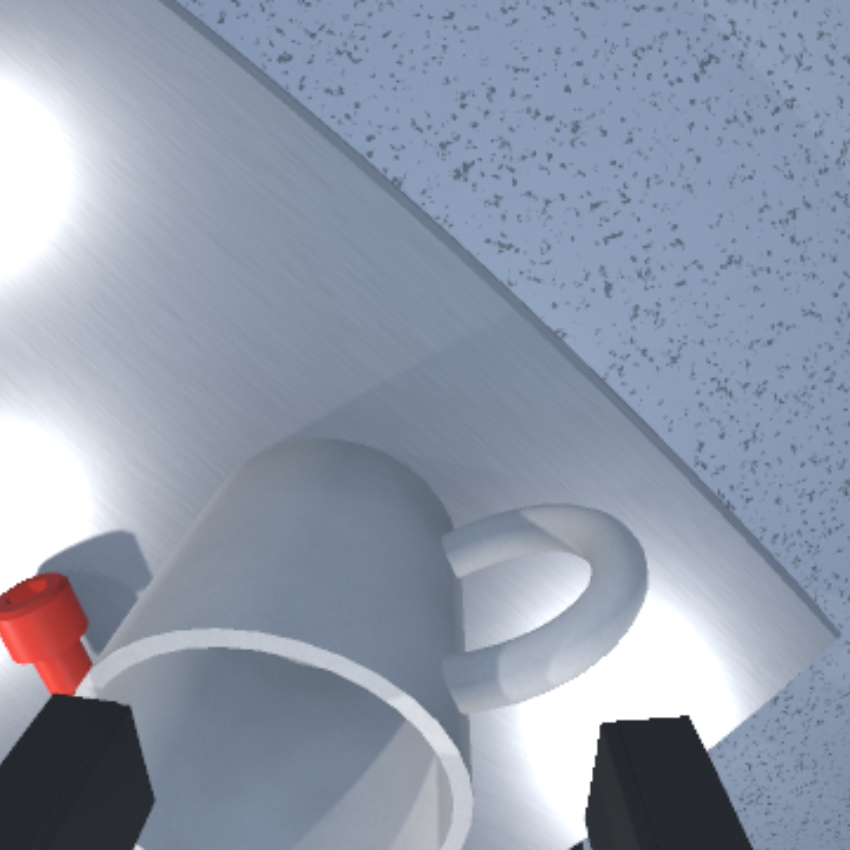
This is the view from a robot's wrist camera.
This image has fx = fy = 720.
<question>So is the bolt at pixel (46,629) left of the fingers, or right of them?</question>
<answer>left</answer>
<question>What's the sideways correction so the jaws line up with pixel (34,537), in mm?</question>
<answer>left: 100</answer>
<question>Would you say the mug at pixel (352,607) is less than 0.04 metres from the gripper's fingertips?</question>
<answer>yes</answer>
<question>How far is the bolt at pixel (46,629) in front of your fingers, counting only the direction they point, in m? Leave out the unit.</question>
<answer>0.064</answer>
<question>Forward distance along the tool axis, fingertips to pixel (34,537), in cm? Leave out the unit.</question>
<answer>8.5</answer>
